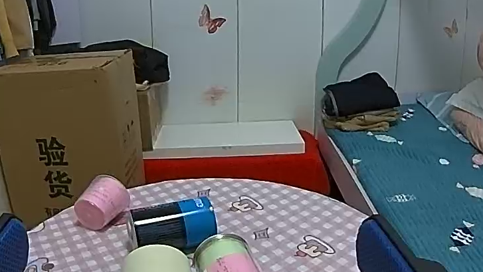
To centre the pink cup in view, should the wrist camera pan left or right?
Left
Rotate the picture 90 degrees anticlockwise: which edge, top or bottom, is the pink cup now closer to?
Bottom
